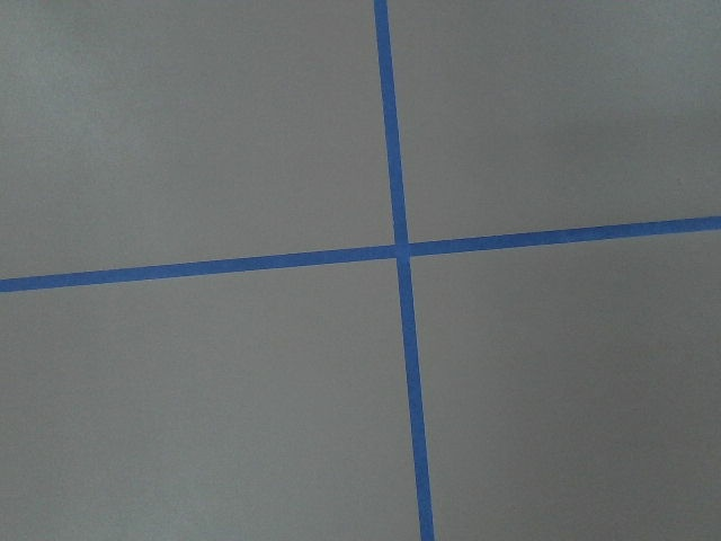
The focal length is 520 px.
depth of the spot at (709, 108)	378 millimetres
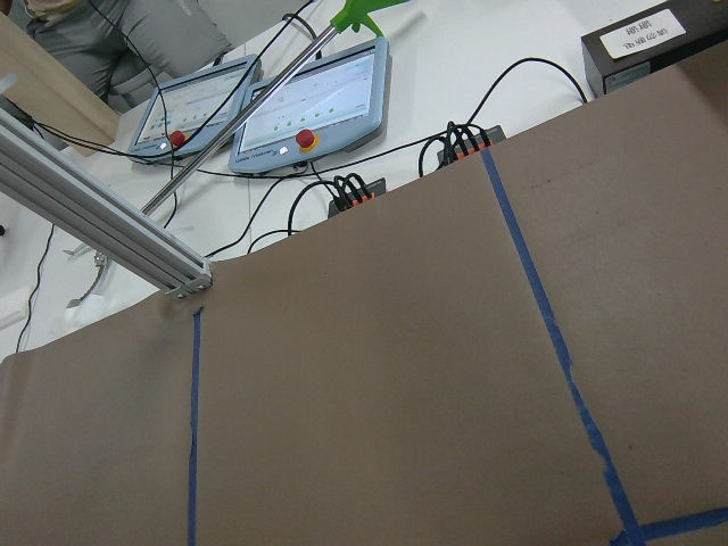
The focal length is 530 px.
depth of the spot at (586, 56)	655 millimetres
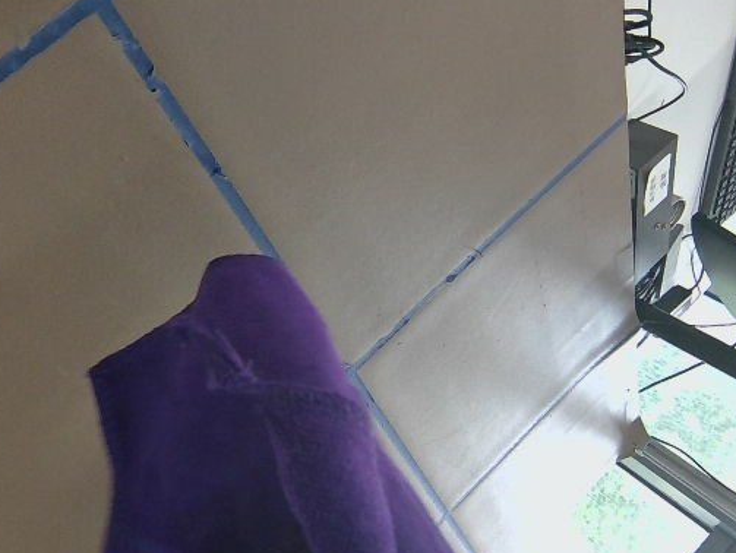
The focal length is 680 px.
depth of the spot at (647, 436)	1370 millimetres
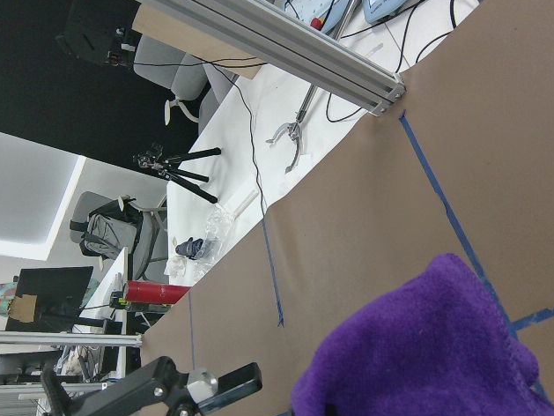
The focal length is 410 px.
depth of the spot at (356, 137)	723 millimetres
